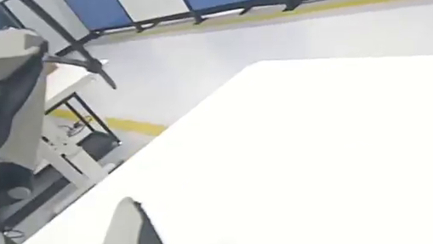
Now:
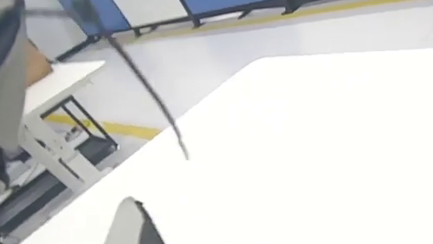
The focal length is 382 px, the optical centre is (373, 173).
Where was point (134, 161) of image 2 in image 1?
[136, 162]
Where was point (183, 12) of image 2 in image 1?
[184, 8]
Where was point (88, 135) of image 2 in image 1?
[90, 130]
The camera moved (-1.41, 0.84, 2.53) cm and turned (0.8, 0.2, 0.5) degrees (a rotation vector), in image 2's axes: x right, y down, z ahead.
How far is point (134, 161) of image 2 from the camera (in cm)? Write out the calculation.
Same point in image 1: (136, 162)
Lens distortion: small
With the camera's turn undone = (136, 162) rotated by (-0.8, -0.2, -0.5) degrees = (134, 169)
Disparity in y = 169 − 161 = 8 px, too small to triangulate
Depth ≈ 53.4 cm
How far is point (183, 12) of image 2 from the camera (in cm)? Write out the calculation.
Same point in image 1: (184, 8)
Lens distortion: small
With the camera's turn undone = (184, 8) rotated by (-0.8, -0.2, -0.5) degrees = (182, 16)
Disparity in y = 16 − 12 = 4 px, too small to triangulate
Depth ≈ 341.1 cm
